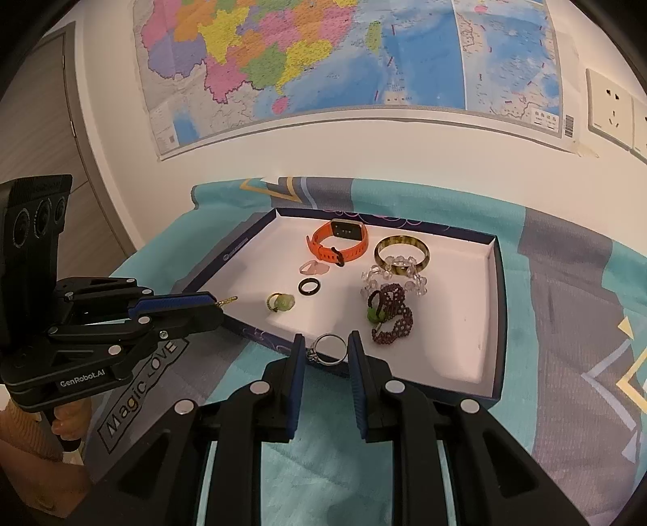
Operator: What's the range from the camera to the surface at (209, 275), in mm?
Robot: Measured from the camera, the surface at (209, 275) is 266 mm away.
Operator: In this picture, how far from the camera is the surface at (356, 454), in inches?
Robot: The range from the camera to the surface at (356, 454) is 5.2 in.
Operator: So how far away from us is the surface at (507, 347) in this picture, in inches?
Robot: The surface at (507, 347) appears at a camera distance of 6.4 in.
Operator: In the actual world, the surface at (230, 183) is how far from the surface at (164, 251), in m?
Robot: Measured point to point, the surface at (230, 183) and the surface at (164, 251) are 0.200 m apart.
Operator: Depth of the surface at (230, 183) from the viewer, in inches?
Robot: The camera sees the surface at (230, 183) at a depth of 18.7 in.
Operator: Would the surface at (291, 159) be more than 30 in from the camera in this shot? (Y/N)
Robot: N
